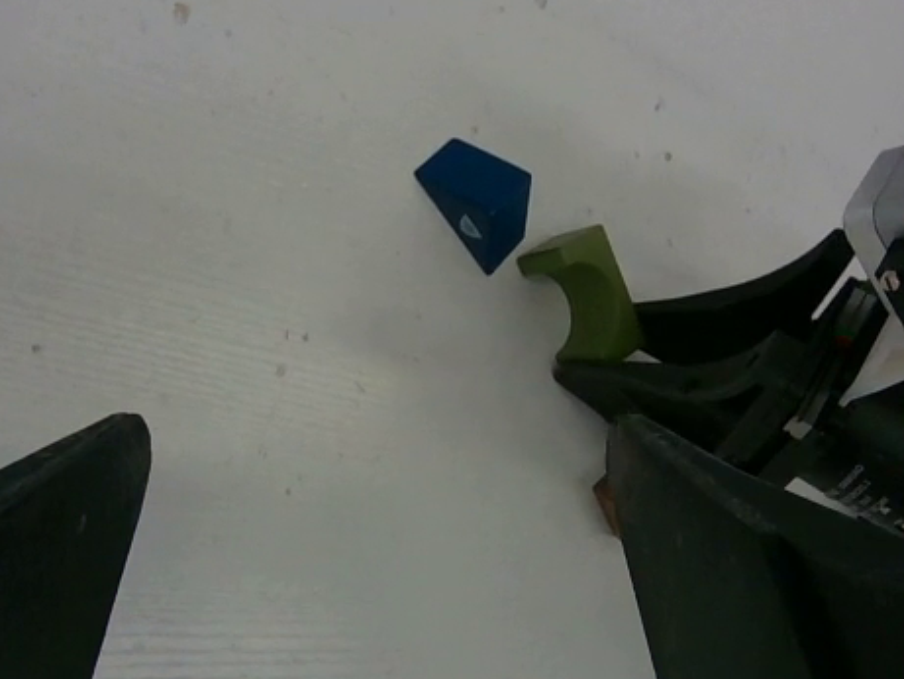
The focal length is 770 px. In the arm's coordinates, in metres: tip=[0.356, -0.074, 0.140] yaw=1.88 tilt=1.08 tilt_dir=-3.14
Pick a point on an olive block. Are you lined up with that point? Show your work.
Olive block: pixel (587, 295)
Where the gripper would land if lowered straight down: (186, 466)
Offset right in the picture ≈ 0.176 m
Offset up in the picture ≈ 0.078 m
Picture right, in the arm's axes = (cos(yaw), sin(yaw)) = (cos(1.88), sin(1.88)) = (-0.304, 0.953)
Picture up, in the arm's axes = (-sin(yaw), cos(yaw)) = (-0.953, -0.304)
Move = offset right × picture right + offset up × picture up = 0.176 × (-0.304, 0.953) + 0.078 × (-0.953, -0.304) = (-0.128, 0.144) m
Target = tip + move = (0.356, -0.074) + (-0.128, 0.144) = (0.228, 0.070) m
Distance to move = √((-0.128)² + 0.144²) = 0.193 m
Lined up (within 0.02 m)? 0.193 ≥ 0.02, so no
